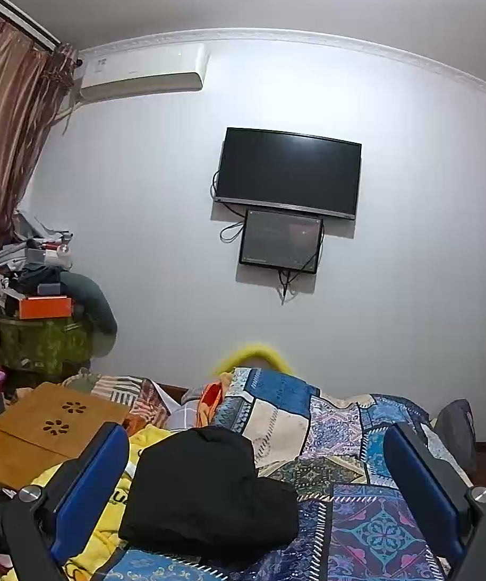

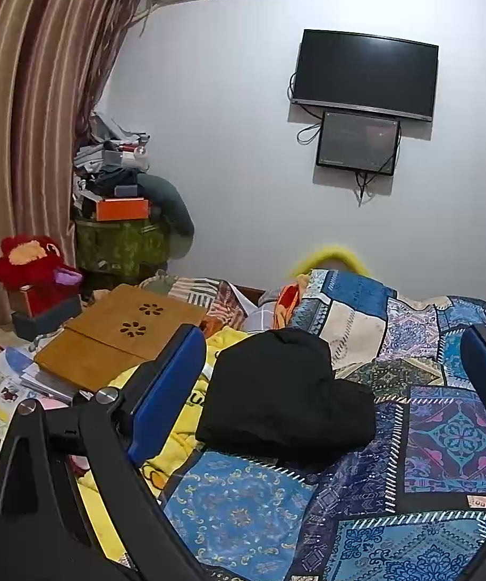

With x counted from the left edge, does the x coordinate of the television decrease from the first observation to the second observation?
no
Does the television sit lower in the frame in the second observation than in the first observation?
no
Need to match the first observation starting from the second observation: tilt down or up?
up
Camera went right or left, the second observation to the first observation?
right
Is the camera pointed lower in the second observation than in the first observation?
yes
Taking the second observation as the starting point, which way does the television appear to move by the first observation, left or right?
left
